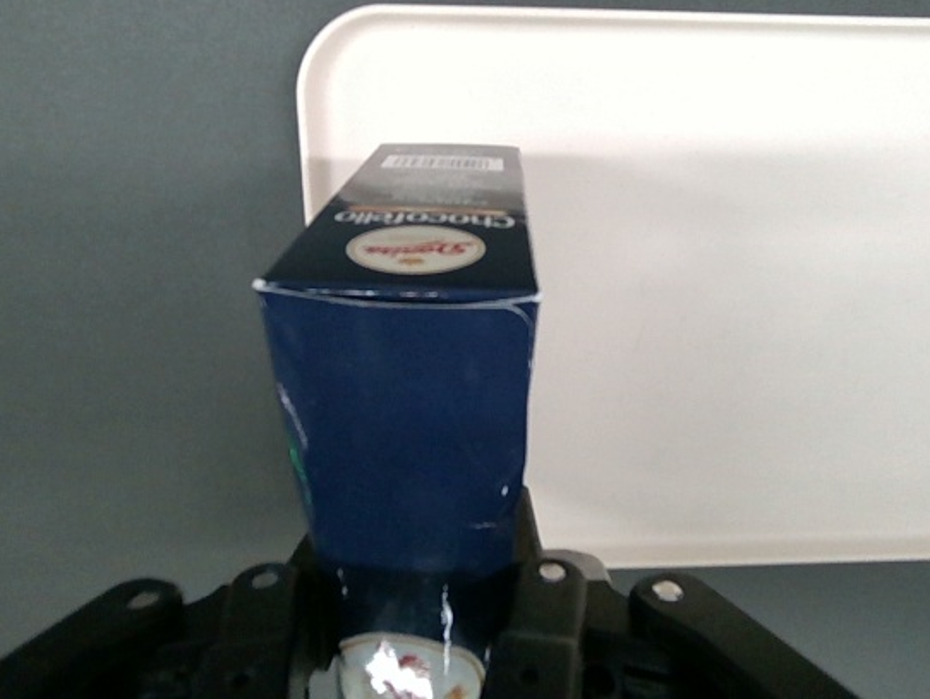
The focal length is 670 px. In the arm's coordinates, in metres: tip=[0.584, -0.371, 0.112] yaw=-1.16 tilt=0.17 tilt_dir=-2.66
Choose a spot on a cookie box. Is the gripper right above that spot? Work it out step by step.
Cookie box: pixel (404, 392)
Going straight down, the gripper lands at: (422, 509)
Error right in the picture ≈ 0.002 m
Error up in the picture ≈ 0.060 m
Picture right, in the arm's axes = (cos(yaw), sin(yaw)) = (cos(-1.16), sin(-1.16)) = (0.399, -0.917)
Picture up, in the arm's axes = (-sin(yaw), cos(yaw)) = (0.917, 0.399)
Move = error right · picture right + error up · picture up = 0.002 · (0.399, -0.917) + 0.060 · (0.917, 0.399) = (0.056, 0.022) m
New position = tip + move = (0.584, -0.371) + (0.056, 0.022) = (0.640, -0.349) m
Length of the move = √(0.056² + 0.022²) = 0.060 m
Lined up (within 0.02 m)? 0.060 ≥ 0.02, so no
